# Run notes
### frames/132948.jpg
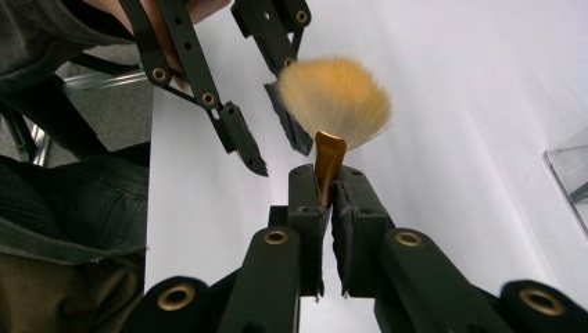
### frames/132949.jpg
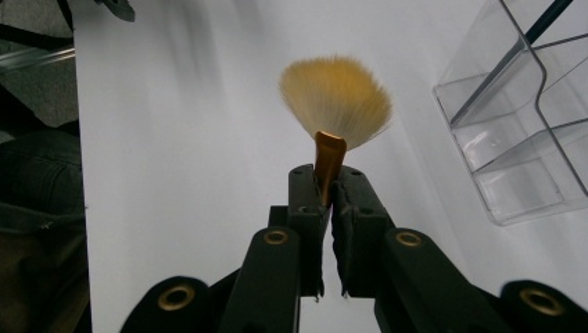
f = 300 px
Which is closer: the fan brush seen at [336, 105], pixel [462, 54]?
I'd say the fan brush seen at [336, 105].
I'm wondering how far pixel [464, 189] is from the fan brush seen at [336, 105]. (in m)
~0.186 metres
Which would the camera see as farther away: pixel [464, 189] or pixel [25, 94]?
Pixel [25, 94] is deeper.
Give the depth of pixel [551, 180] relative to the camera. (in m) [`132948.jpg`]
The depth is 0.221 metres.
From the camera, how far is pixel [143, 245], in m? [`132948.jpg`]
0.327 metres, roughly.
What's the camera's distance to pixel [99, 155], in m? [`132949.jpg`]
Estimated at 0.269 metres.
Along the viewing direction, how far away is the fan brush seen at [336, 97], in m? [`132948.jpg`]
About 0.097 metres.
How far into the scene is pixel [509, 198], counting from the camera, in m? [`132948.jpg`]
Estimated at 0.219 metres.
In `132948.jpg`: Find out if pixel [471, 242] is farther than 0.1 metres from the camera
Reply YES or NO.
YES
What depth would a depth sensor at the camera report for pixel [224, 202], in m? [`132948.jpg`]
Somewhere near 0.247 metres.
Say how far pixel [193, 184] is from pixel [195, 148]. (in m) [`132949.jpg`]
Looks like 0.033 metres.
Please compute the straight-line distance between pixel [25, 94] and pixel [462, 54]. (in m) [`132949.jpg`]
About 1.343 metres.
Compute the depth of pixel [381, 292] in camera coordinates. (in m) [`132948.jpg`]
Depth: 0.072 metres.
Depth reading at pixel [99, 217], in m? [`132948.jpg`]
I'd say 0.342 metres.
